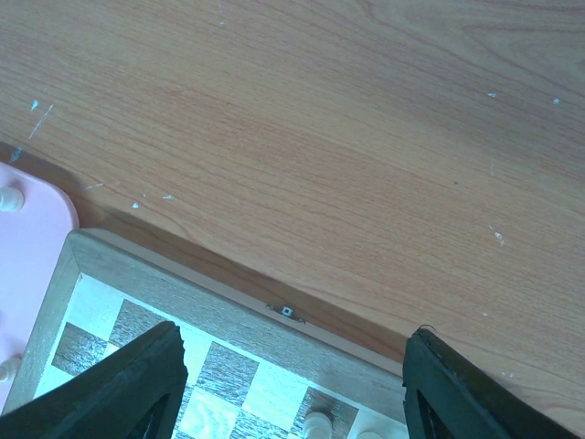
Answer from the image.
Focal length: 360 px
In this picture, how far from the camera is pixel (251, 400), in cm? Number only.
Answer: 20.7
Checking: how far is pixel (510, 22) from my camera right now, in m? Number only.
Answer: 0.209
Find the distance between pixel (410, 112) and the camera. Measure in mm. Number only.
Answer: 218
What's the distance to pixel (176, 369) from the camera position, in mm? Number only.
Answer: 89
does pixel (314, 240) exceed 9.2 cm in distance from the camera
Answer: Yes
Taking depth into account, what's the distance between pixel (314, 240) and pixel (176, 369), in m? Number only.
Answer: 0.146
